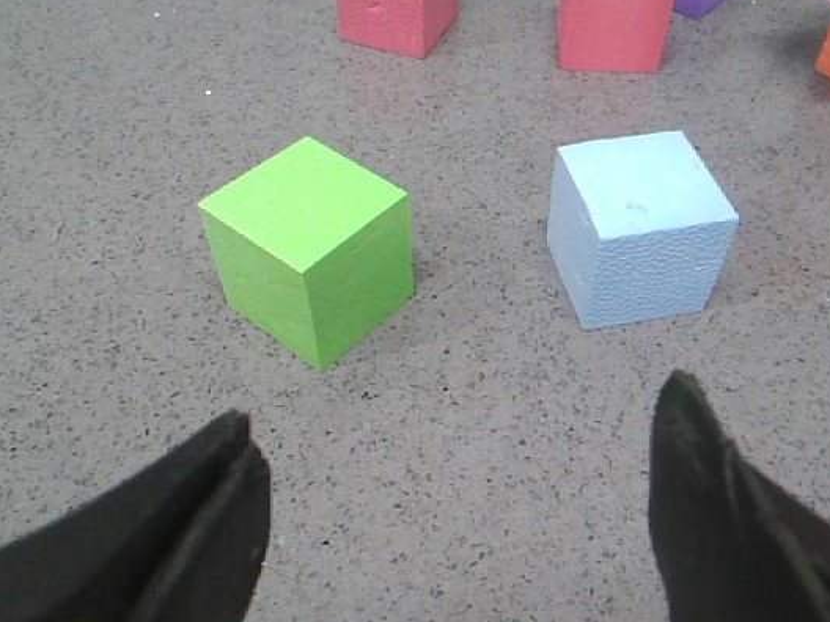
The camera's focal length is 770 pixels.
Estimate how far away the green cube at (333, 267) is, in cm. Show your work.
Real size ≈ 8.3 cm
Opposite edges: (251, 171), (380, 321)
Size in the image = √((380 − 251)² + (321 − 171)²) = 198 px
Depth = focal length × real size ÷ size in the image = 770 × 8.3 ÷ 198 = 32.3 cm
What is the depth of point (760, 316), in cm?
35.7
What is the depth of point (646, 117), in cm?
46.1
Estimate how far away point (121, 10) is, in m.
0.526
